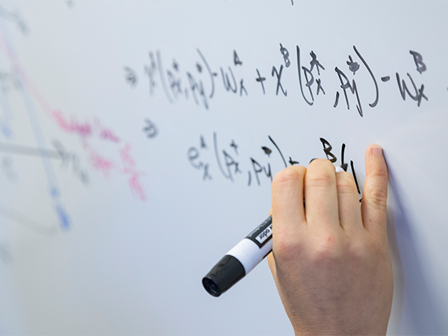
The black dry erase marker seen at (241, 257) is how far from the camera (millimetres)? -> around 303 millimetres
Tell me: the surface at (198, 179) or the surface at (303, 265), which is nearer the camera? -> the surface at (303, 265)
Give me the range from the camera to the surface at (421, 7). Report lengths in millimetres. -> around 277 millimetres
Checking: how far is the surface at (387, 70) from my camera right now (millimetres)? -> around 295 millimetres
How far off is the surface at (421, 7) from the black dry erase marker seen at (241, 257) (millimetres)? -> around 180 millimetres
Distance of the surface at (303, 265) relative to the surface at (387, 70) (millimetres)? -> around 128 millimetres
